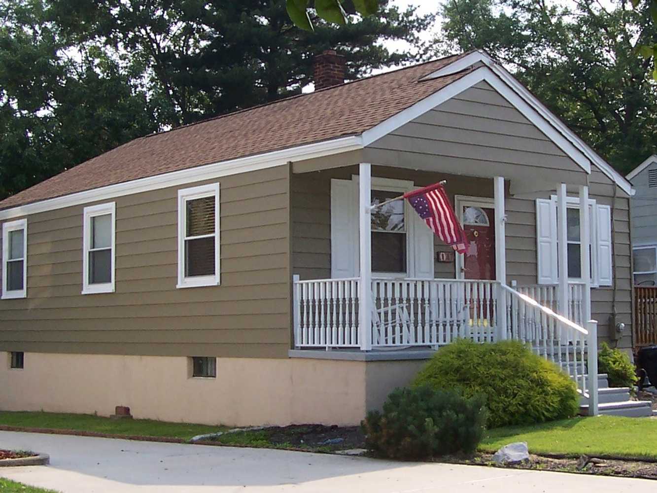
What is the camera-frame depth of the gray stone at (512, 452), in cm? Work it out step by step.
Edges: (491, 458), (529, 452)
Real size across the line of sight ~ 36.7 cm
Apparent size = sqrt((529 - 491)**2 + (458 - 452)**2) = 38 px
Focal length ~ 990 px
Distance from the camera = focal length * real size / apparent size = 990 * 36.7 / 38 = 956.1 cm
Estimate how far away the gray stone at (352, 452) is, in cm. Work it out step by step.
Edges: (334, 452), (366, 452)
Real size across the line of sight ~ 34.4 cm
Apparent size = 366 - 334 = 32 px
Distance from the camera = focal length * real size / apparent size = 990 * 34.4 / 32 = 1064.2 cm
